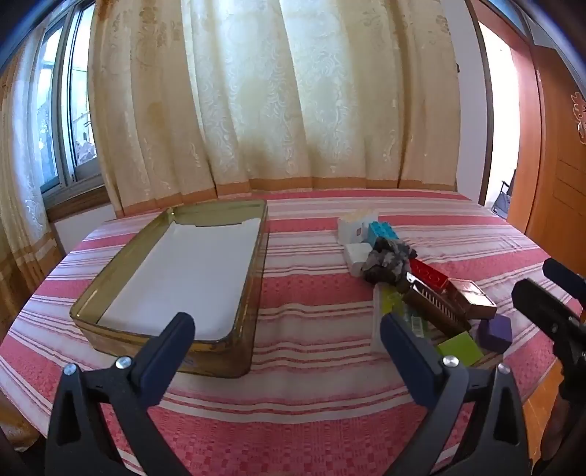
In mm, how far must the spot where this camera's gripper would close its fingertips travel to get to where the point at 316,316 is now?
93

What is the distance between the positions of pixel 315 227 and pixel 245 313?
24.5 centimetres

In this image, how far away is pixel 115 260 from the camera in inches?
9.20

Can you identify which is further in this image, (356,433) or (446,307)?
(446,307)

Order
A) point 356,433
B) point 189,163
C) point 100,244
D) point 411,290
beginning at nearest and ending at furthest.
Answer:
point 356,433 → point 411,290 → point 100,244 → point 189,163

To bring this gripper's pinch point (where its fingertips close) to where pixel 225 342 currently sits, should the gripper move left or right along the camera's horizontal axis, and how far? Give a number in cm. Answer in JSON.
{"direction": "left", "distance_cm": 4.0}

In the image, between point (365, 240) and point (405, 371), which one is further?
point (365, 240)

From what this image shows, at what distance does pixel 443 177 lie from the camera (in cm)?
57.0

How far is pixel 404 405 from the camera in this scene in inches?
4.81

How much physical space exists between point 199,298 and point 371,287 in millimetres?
198

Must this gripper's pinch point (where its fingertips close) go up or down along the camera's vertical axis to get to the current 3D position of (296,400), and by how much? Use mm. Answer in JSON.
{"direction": "down", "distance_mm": 76}

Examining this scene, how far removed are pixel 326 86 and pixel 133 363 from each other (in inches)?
22.83

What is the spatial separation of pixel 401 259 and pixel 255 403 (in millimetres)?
178

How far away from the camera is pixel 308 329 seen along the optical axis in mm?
199

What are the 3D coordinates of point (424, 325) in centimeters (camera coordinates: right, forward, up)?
(11.9, 15.9, -6.5)

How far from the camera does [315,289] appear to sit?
0.816ft

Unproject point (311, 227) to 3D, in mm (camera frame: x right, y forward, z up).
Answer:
(43, 385, 40)

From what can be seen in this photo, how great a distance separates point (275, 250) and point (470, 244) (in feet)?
1.164

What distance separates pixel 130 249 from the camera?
269 millimetres

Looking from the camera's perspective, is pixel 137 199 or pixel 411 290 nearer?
pixel 411 290

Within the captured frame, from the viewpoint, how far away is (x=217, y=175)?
0.516m

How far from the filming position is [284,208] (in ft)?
1.541

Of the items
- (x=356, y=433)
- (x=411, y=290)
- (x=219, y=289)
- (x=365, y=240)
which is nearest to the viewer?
(x=356, y=433)

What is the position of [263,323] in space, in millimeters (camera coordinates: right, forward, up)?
(-23, 210, -71)

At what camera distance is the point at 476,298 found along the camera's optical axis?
0.166 m

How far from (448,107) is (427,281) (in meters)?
0.597

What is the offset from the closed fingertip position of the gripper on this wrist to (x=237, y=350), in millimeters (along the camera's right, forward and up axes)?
(-35, 15, -36)
